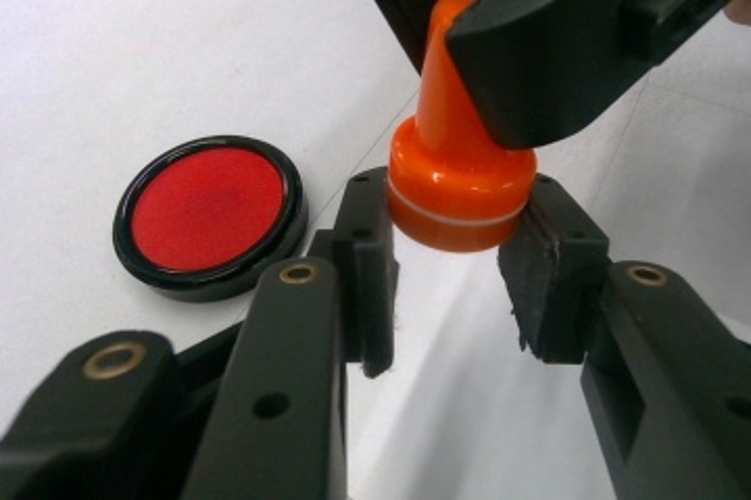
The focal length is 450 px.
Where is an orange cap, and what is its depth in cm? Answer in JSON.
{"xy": [457, 186], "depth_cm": 7.6}
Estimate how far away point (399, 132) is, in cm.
8.4
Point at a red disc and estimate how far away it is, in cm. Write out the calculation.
Pixel: (209, 203)
Opposite edges: (150, 260), (261, 159)
Span in pixels = √((261 - 150)² + (260 - 159)²) = 150 px
Real span ≈ 5.4 cm
Distance = focal length × real span / span in pixels = 450 × 5.4 / 150 = 16.2 cm
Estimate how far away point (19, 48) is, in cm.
23.9
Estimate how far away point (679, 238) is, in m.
0.17
